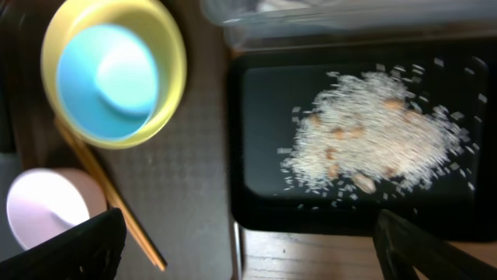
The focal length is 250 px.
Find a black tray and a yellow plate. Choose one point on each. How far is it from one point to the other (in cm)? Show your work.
Black tray: pixel (276, 80), depth ~ 28.3 cm
Yellow plate: pixel (140, 15), depth ~ 29.3 cm
Gap in the image plane ~ 17.6 cm
Depth gap = 29.3 - 28.3 = 1.0 cm
Total distance = sqrt(gap in the image plane**2 + depth gap**2) = sqrt(17.6**2 + 1.0**2) = 17.6 cm
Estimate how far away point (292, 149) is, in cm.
29.1
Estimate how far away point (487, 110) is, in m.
0.251
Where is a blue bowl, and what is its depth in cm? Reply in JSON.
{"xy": [107, 73], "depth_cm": 30.9}
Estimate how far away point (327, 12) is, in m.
0.243
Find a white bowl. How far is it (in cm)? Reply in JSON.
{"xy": [56, 197], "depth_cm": 35.3}
